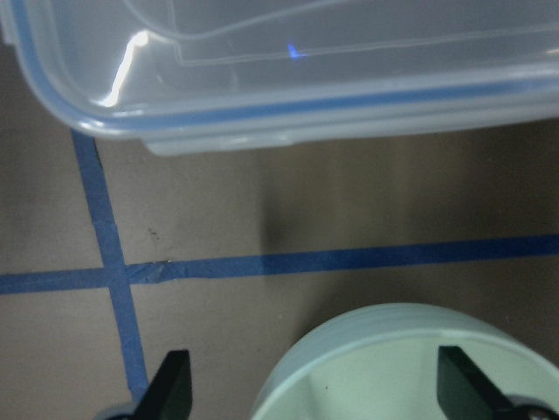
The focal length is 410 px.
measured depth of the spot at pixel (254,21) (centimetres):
15.6
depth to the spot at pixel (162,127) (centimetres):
9.2
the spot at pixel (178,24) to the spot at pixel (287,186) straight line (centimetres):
7.7
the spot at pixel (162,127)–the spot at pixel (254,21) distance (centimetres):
8.5
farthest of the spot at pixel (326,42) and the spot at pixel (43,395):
spot at pixel (43,395)
